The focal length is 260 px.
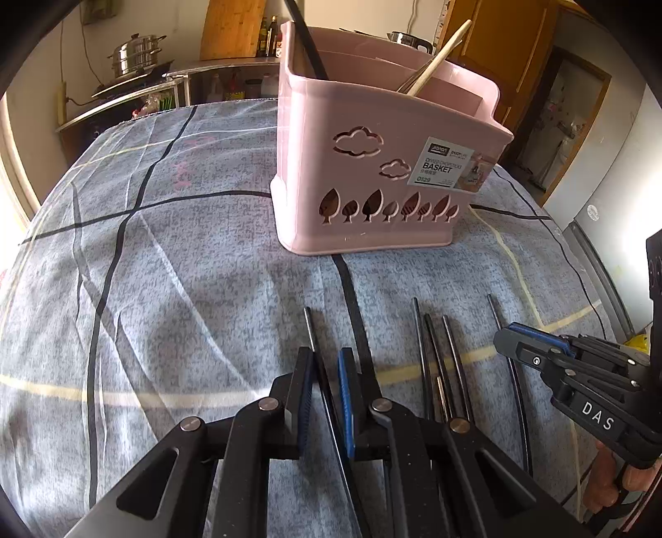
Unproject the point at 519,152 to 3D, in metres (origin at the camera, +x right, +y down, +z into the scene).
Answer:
(2.350, -1.697, 2.121)

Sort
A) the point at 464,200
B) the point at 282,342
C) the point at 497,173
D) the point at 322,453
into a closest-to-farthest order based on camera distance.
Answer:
1. the point at 322,453
2. the point at 282,342
3. the point at 464,200
4. the point at 497,173

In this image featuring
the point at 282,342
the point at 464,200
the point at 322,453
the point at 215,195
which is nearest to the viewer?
the point at 322,453

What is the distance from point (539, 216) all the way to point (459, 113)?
1.040ft

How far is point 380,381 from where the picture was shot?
12.6cm

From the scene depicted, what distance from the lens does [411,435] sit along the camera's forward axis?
0.210 ft

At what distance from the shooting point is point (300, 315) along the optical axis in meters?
0.14

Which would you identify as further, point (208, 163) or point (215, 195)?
point (208, 163)

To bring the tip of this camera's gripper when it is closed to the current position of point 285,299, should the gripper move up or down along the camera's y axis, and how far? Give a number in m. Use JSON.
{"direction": "up", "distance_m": 0.029}

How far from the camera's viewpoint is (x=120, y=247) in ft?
0.47

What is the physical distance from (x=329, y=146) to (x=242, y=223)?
91mm

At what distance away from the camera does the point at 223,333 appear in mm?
126

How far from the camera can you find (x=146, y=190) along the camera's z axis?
7.00 inches

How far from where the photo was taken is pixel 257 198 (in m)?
0.19

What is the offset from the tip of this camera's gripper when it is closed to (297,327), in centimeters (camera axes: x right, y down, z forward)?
(-1.6, -1.5, 0.4)

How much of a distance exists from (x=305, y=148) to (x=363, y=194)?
0.05 meters

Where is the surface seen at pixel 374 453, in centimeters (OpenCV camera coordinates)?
(1.4, 5.1, 6.6)

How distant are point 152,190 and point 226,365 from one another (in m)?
0.18

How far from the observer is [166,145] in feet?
0.76

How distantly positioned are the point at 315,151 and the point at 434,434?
0.421 feet

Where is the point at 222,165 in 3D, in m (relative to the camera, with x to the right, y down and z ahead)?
(-0.101, -0.119, 0.208)

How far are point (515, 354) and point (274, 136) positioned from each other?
31.4 centimetres

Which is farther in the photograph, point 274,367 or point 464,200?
point 464,200

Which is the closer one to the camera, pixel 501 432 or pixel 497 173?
pixel 501 432

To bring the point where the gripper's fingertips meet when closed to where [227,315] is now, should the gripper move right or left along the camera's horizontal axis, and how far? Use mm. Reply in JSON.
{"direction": "left", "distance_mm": 55}

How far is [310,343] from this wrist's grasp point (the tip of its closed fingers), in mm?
11

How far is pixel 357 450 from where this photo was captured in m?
0.07
